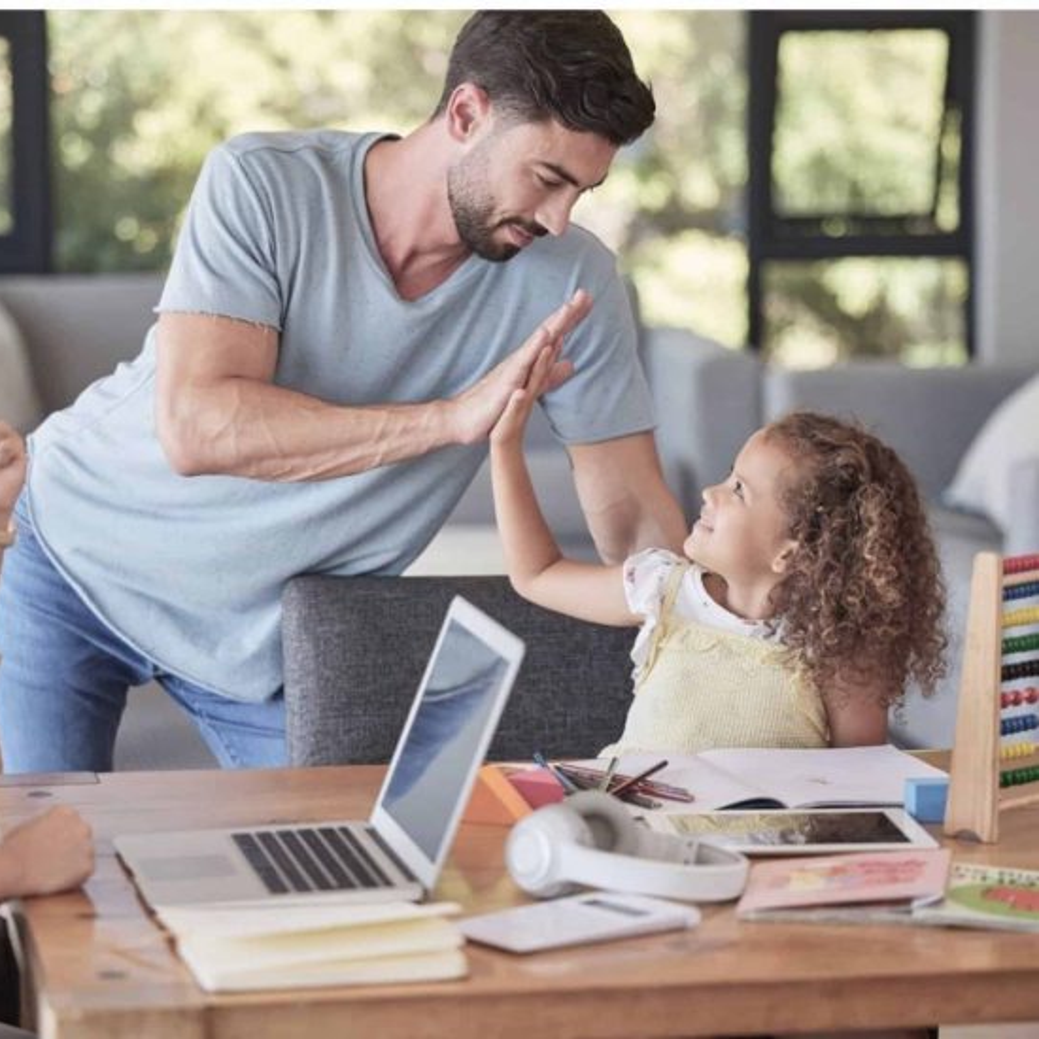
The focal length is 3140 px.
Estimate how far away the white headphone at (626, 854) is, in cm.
248.9
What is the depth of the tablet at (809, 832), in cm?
266.0
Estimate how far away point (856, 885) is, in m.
2.497
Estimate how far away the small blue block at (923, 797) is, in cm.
276.1
